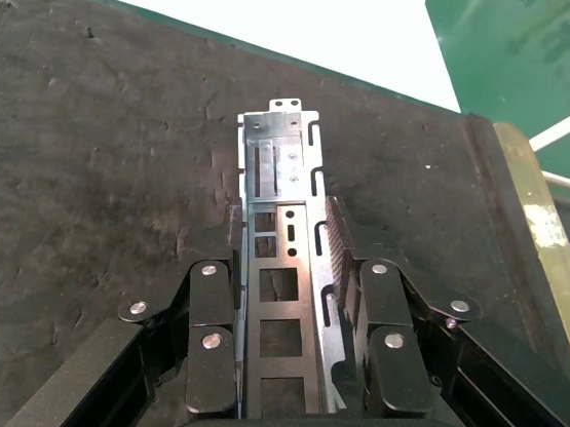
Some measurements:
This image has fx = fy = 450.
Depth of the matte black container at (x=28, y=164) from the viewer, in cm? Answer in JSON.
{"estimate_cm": 16.5}
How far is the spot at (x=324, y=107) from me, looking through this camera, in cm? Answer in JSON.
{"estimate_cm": 26.2}
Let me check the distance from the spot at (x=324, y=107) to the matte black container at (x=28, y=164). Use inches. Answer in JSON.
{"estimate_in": 6.3}
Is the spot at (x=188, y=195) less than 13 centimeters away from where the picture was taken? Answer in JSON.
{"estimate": false}
